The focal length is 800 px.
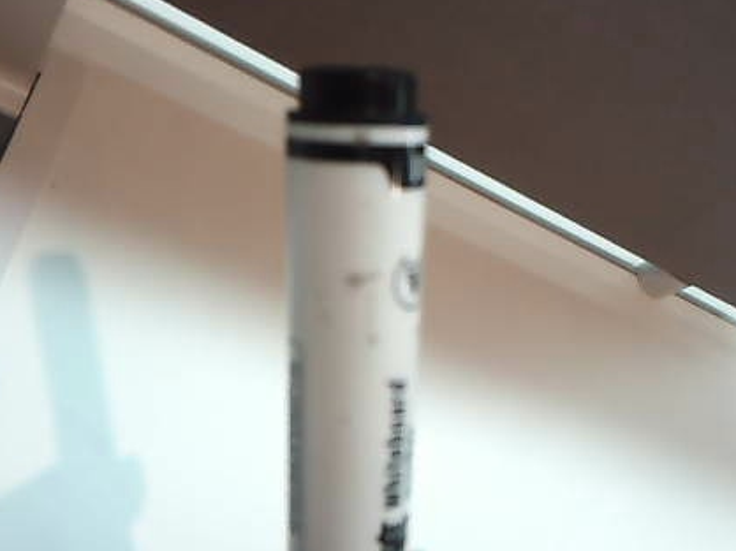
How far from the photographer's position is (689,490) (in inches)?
15.32

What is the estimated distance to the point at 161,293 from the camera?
0.935 ft

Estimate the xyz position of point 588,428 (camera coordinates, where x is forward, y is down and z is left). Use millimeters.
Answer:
(370, 72, -104)

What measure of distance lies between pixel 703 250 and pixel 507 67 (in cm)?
16.0

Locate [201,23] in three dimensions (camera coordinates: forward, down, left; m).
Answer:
(0.348, -0.107, 0.070)

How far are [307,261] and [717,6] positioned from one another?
0.787ft

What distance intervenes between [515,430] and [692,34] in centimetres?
17.5

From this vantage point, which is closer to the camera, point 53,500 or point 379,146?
point 379,146

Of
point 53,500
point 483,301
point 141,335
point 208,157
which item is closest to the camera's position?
point 53,500

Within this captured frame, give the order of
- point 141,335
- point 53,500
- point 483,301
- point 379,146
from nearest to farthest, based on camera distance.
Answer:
point 379,146 < point 53,500 < point 141,335 < point 483,301

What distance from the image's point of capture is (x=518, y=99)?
1.056 ft

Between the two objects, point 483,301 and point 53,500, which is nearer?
point 53,500

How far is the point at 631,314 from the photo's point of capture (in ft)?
1.393

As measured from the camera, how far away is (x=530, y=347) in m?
0.372

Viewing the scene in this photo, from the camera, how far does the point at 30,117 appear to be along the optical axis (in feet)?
0.946

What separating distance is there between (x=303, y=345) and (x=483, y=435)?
0.260 meters

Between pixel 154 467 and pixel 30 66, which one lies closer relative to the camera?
pixel 154 467

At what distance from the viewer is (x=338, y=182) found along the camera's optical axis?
80mm

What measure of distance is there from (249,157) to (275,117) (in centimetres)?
2.8

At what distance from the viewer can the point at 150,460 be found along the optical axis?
0.846ft

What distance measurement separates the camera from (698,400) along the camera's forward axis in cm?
42.4

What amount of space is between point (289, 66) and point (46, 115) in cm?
9.3

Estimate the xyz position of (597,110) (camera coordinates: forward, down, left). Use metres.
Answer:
(0.319, -0.067, -0.093)
